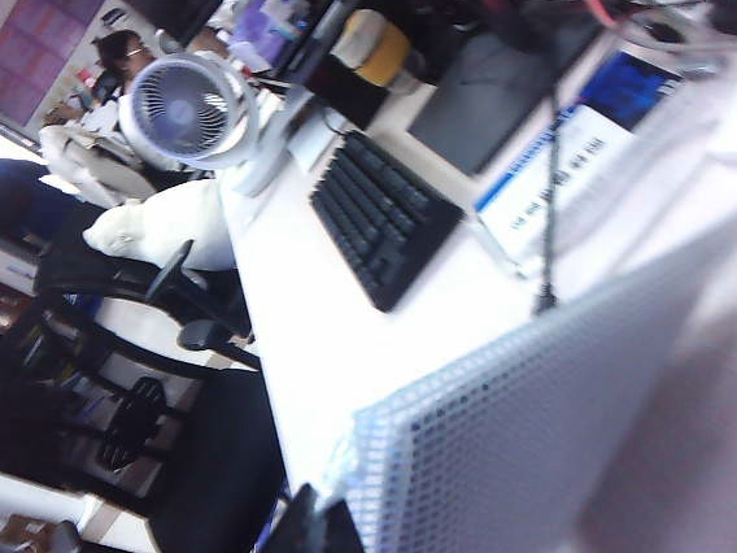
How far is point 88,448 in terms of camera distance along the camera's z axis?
5.723ft

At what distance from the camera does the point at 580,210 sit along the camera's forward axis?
0.47 metres

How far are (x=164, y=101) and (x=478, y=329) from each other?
2.994 ft

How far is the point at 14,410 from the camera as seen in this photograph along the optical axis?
1.73m

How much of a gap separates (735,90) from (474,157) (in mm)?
262

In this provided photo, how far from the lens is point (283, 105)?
3.953 ft

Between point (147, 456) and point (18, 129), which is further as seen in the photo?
point (18, 129)

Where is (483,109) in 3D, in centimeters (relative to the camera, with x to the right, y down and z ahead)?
(13.0, -18.9, 66.3)

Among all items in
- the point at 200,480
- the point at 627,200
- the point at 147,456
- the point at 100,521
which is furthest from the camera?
the point at 100,521

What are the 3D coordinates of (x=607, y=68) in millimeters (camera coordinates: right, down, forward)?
(206, -179, 501)

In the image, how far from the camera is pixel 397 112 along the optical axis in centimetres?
87.9

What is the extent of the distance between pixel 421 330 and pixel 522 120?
23.9cm

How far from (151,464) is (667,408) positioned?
1676 mm

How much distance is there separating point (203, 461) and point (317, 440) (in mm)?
1056

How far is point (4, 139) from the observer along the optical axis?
4.88 meters

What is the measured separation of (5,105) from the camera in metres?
4.82

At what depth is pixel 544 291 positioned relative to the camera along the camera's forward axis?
450 millimetres

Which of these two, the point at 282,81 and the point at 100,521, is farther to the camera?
the point at 100,521

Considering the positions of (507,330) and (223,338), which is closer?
(507,330)

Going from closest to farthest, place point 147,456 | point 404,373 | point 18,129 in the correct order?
point 404,373
point 147,456
point 18,129

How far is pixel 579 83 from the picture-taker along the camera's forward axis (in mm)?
560

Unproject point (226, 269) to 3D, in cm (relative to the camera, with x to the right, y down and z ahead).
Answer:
(-45.9, -2.3, 191.6)

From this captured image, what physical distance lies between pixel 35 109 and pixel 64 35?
0.65 meters
